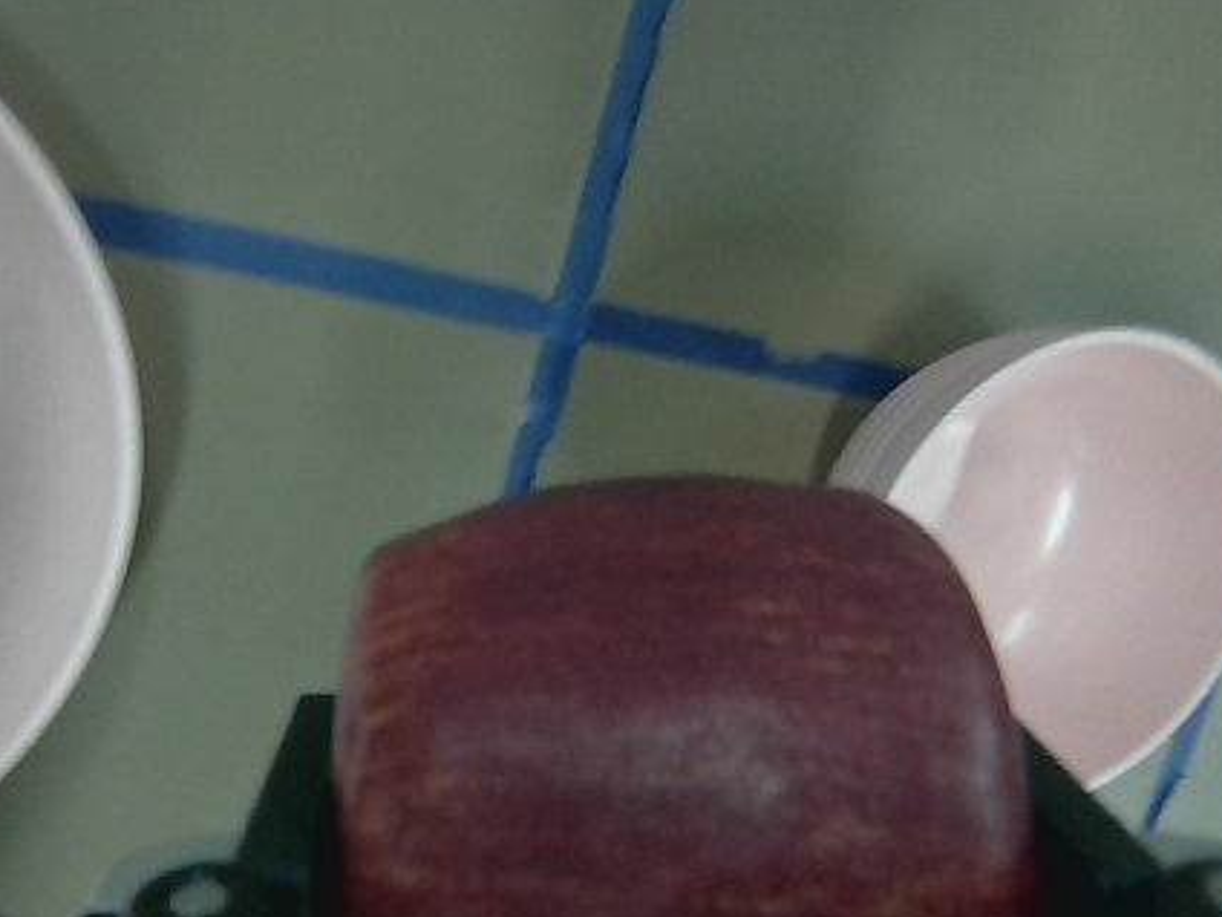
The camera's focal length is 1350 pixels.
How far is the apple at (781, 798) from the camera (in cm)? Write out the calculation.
Actual span ≈ 6.3 cm
Endpoints: (338, 798), (1027, 798)
Apparent span = 1027 − 338 = 689 px
Distance = focal length × actual span ÷ apparent span = 1350 × 6.3 ÷ 689 = 12.3 cm
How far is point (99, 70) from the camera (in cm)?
26.8
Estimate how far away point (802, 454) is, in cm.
34.9
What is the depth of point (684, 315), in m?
0.326
